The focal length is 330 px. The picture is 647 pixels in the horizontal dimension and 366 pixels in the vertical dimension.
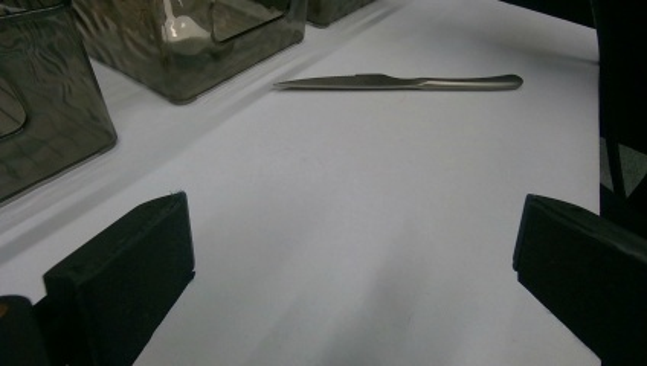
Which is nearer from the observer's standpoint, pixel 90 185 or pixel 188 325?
pixel 188 325

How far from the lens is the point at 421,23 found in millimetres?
383

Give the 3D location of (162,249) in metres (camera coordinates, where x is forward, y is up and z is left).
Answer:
(0.073, -0.015, 0.036)

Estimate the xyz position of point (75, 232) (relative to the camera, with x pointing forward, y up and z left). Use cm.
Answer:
(15.6, -2.3, 11.8)

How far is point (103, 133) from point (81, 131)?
12 mm

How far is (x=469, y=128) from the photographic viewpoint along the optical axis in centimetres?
25.5

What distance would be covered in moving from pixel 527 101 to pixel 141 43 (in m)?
0.309

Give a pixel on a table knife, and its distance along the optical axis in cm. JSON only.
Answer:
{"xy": [397, 81], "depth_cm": 28.0}

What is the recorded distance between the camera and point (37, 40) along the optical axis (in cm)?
13.7

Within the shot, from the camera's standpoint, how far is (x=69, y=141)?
6.63 inches

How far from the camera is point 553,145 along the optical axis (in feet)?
0.839

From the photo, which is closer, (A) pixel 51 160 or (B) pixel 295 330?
(B) pixel 295 330

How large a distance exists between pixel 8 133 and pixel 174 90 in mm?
91

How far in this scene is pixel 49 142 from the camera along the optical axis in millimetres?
161

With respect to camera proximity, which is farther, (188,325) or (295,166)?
(295,166)

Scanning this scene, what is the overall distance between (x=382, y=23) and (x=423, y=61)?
3.26 inches

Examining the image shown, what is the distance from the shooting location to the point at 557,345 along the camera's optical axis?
0.150 meters

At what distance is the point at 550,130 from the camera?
269 mm
